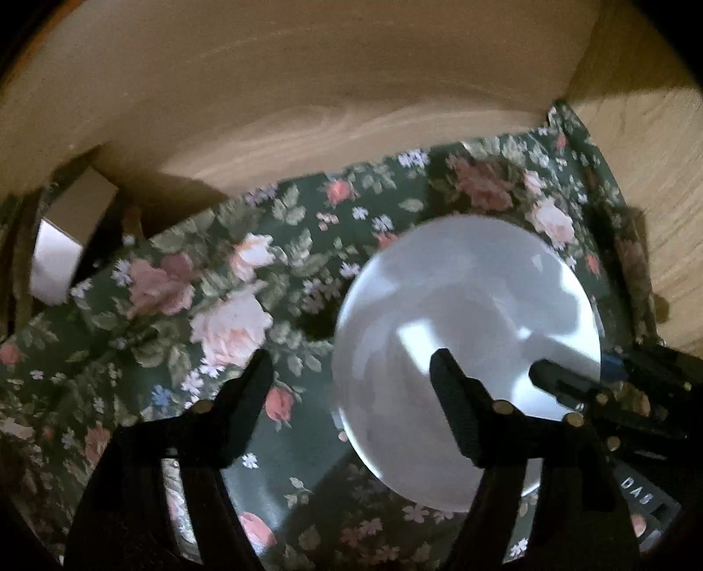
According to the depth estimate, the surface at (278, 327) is 15 cm from the camera.
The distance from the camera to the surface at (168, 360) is 14 cm.
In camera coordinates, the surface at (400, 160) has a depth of 21 cm.
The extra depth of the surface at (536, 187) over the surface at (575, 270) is 4 cm.
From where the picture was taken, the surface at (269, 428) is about 13 cm away.
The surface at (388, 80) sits 15 cm from the camera.
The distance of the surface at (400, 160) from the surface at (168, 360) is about 23 cm.
